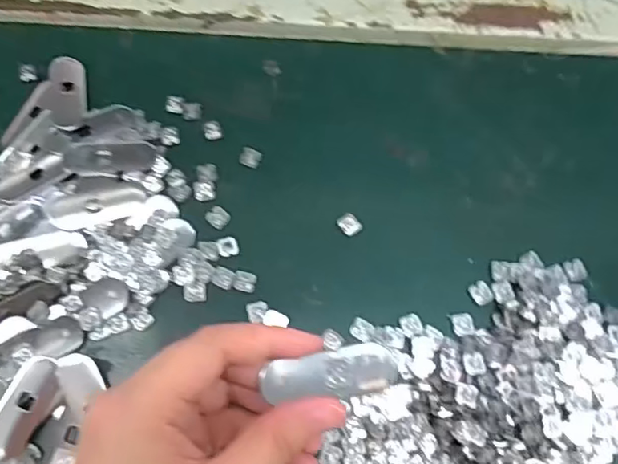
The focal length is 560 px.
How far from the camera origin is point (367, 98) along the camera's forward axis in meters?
0.332

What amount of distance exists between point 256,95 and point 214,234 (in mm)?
88

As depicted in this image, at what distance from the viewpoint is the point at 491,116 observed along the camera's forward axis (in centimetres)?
33.8

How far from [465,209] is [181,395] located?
0.198 m

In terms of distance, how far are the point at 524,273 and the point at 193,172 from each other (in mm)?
185

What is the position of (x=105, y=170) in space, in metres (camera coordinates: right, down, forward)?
(-0.112, -0.034, 0.299)

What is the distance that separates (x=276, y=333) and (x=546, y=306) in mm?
162

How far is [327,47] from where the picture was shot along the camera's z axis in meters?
0.343

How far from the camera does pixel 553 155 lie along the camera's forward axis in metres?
0.336

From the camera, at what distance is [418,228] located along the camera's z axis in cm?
31.5

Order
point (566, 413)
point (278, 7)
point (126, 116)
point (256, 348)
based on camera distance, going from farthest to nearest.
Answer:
point (278, 7), point (126, 116), point (566, 413), point (256, 348)

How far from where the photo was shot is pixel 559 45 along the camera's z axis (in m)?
0.357

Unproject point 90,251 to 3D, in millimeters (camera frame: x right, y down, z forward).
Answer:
(-115, 10, 285)

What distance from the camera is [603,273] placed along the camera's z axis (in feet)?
1.036

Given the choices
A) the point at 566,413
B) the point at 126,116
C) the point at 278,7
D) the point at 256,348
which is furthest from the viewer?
the point at 278,7

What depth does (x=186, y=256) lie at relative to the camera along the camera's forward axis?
0.964 ft

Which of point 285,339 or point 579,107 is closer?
point 285,339

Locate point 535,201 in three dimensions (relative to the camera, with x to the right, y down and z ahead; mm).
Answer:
(124, -16, 325)

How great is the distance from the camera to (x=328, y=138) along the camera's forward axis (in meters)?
0.323

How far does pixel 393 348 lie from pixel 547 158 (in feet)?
0.471

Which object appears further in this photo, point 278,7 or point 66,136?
point 278,7

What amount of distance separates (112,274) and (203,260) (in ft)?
0.156

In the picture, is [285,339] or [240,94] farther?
[240,94]
